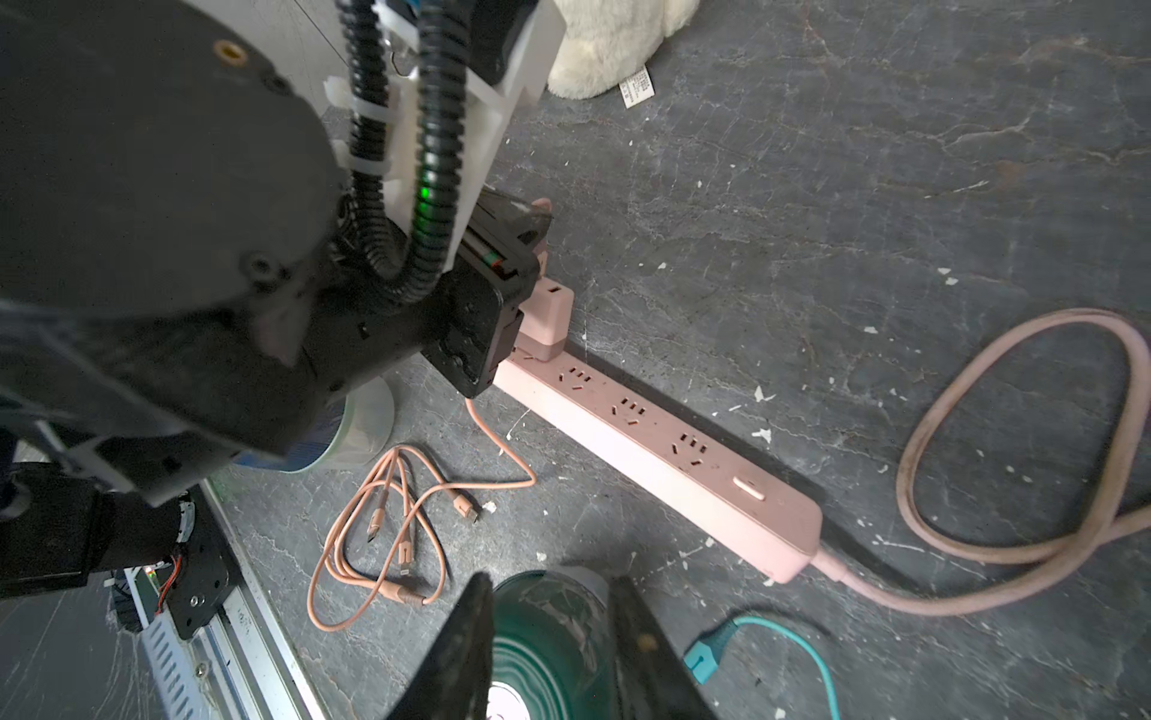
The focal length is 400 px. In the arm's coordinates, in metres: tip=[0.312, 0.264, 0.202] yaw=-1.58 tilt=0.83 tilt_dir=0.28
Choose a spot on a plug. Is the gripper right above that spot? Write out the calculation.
Plug: pixel (705, 653)
Spot straight below the gripper: (642, 538)
Error right in the image ~ 0.033 m
Error up in the image ~ -0.057 m
Image right, in the arm's axes = (cos(yaw), sin(yaw)) = (cos(-1.58), sin(-1.58)) = (-0.009, -1.000)
Image up, in the arm's axes = (-sin(yaw), cos(yaw)) = (1.000, -0.009)
Move = error right * image right + error up * image up = 0.033 * (-0.009, -1.000) + (-0.057) * (1.000, -0.009) = (-0.057, -0.032) m
Target = tip + move = (0.312, 0.264) + (-0.057, -0.032) = (0.255, 0.232) m
Length of the move = sqrt((-0.057)**2 + (-0.032)**2) = 0.065 m
Lined up (within 0.02 m)? 0.065 >= 0.02, so no
